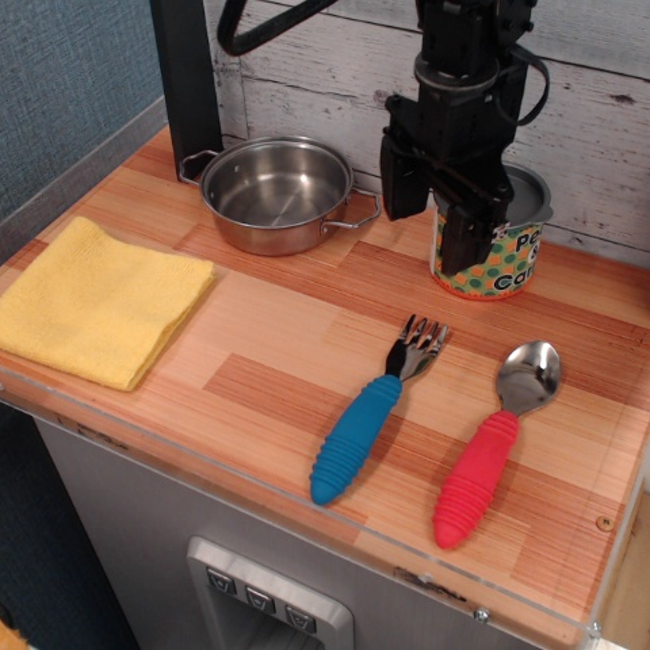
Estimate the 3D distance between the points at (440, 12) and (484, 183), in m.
0.082
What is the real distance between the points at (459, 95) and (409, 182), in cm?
8.9
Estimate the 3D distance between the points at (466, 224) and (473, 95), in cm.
6.2
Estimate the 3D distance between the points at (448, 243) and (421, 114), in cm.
6.7
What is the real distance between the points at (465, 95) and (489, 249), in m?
0.089
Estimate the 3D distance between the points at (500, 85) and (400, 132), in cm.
7.0
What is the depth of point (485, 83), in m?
0.382
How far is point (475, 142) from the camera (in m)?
0.414
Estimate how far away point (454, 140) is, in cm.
40.5
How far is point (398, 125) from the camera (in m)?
0.453
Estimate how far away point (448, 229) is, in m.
0.425
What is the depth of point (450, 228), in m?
0.423
